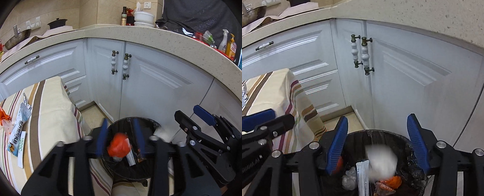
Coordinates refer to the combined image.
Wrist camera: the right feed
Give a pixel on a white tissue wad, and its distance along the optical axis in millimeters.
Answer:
(382, 161), 373 millimeters

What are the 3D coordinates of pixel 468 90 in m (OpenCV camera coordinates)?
(0.139, -0.006, 0.143)

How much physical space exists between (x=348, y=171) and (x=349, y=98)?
2.087 feet

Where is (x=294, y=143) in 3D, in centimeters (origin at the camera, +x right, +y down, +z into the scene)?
(-16.2, 11.0, 28.1)

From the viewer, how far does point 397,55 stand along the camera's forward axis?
27.5 centimetres

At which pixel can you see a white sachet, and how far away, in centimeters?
(363, 180), 34.4 centimeters

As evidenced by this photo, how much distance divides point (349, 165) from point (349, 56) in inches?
17.96

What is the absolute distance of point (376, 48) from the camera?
34.8 cm

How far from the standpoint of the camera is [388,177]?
1.076 feet

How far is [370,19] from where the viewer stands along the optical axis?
0.260m

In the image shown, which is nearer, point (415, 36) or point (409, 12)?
point (409, 12)

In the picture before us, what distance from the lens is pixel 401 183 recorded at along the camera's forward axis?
0.314 metres

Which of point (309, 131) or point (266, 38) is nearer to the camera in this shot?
point (309, 131)

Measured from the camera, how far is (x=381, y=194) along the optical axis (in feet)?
0.951

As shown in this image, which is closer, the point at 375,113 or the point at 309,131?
the point at 309,131

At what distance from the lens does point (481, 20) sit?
0.231 feet

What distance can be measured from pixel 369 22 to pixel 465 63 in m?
0.281

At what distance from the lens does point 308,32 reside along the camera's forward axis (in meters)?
0.636

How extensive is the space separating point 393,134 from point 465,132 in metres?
0.225
